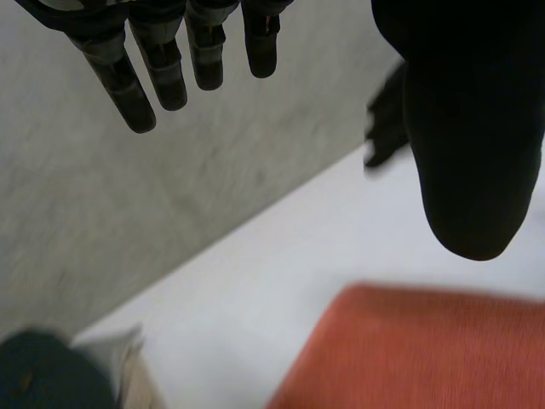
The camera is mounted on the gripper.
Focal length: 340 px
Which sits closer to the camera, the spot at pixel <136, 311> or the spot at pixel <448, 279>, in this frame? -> The spot at pixel <448, 279>.
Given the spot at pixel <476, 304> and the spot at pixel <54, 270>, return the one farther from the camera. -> The spot at pixel <54, 270>.
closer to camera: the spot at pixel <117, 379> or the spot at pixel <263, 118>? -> The spot at pixel <117, 379>.
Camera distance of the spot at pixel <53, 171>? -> 53.1 centimeters.
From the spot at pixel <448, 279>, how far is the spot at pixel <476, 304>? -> 4.3 centimeters.
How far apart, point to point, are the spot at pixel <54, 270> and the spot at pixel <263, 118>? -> 49.9 centimeters.
